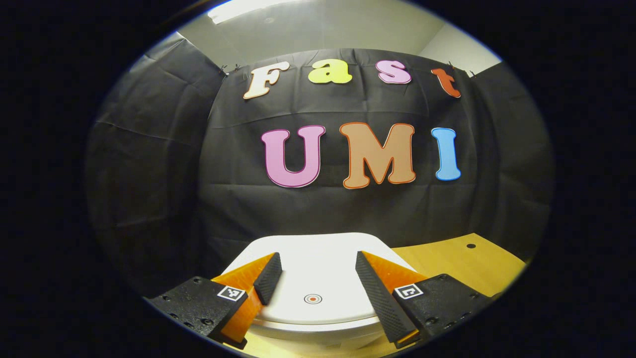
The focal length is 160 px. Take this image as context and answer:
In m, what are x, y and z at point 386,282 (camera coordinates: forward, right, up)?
(0.079, 0.048, -0.080)

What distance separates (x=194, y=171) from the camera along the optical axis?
0.645 meters

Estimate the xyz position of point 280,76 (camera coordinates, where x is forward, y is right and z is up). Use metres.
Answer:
(0.687, -0.212, 0.665)

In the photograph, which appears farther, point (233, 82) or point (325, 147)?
point (233, 82)

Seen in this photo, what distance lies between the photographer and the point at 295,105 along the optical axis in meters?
0.663

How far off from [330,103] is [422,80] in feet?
1.799

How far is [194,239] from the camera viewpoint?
1.970 ft

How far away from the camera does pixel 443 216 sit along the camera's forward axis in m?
0.561

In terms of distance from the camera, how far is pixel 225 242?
2.357 feet

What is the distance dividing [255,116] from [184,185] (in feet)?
1.780

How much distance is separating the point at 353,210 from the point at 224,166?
2.245ft

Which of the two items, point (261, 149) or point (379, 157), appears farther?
point (261, 149)

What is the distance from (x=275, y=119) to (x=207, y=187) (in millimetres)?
558

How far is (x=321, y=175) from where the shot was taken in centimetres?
65.4

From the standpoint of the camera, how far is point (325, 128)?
0.638m

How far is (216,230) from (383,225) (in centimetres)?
87.5

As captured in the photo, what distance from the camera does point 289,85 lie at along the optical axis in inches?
26.58

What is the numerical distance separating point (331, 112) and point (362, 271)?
0.676 m

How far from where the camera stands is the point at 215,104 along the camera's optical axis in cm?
73.3

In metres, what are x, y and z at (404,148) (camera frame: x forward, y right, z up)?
(0.587, 0.371, 0.156)
